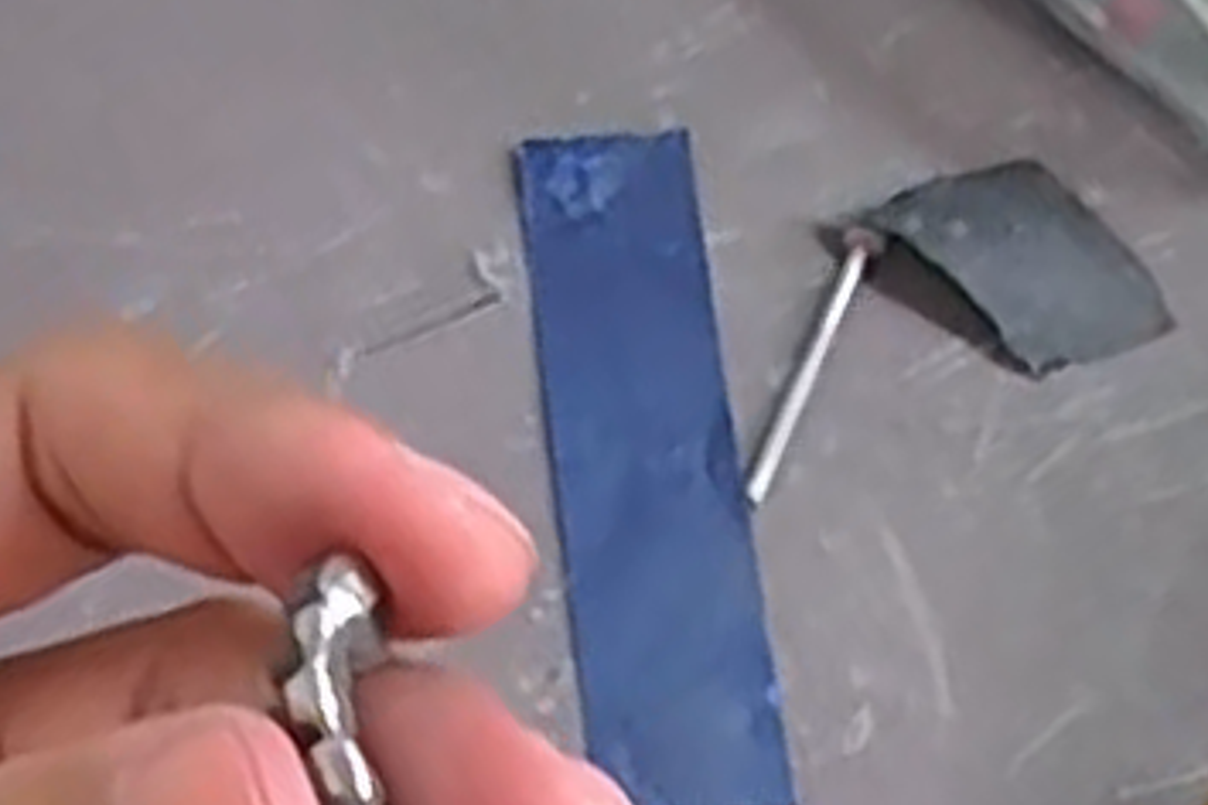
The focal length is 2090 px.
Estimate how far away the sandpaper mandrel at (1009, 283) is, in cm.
24.1
